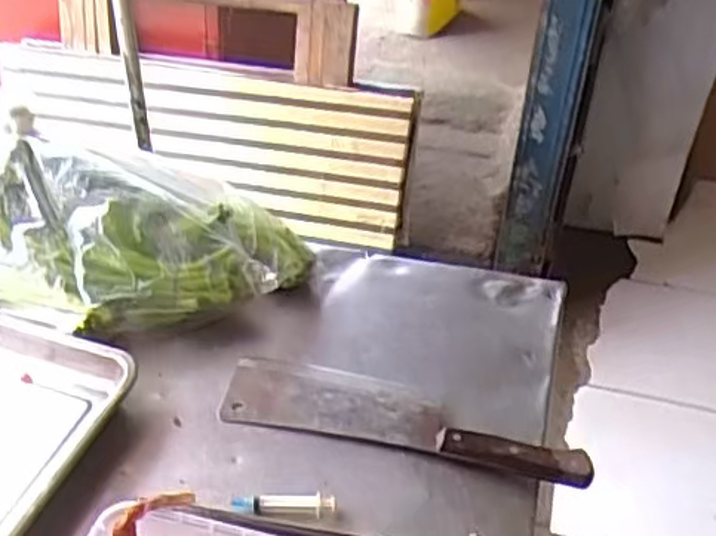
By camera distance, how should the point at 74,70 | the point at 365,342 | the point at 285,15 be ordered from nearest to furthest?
the point at 365,342 < the point at 285,15 < the point at 74,70

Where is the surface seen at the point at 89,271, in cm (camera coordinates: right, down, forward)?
(-28.8, 0.4, 89.1)

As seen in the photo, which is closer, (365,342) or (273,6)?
(365,342)

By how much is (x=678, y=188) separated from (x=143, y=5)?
4.356 feet

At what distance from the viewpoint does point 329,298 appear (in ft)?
3.24

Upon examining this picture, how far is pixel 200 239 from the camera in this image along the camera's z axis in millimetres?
927

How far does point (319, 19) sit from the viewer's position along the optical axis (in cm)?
132.2

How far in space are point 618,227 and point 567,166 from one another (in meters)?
0.37

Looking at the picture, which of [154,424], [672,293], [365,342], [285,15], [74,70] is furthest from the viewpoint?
[672,293]

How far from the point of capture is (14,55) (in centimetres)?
168.6

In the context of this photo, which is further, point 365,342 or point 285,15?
point 285,15

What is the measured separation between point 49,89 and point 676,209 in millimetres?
1532

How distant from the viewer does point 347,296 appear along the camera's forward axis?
3.265ft

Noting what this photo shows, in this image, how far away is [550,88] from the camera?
161.4 cm

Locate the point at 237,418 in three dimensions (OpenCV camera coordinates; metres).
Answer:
(-0.120, 0.151, 0.839)

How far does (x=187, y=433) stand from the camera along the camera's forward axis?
83.3cm

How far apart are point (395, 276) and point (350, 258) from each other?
0.07 metres

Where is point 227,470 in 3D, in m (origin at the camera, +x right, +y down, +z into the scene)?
(-0.124, 0.192, 0.795)

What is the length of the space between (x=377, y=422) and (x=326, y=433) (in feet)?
0.17

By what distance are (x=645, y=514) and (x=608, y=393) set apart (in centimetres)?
30.5

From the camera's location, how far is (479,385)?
88.6 cm

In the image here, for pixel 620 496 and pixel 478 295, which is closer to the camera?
pixel 478 295

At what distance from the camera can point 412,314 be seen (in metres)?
0.97
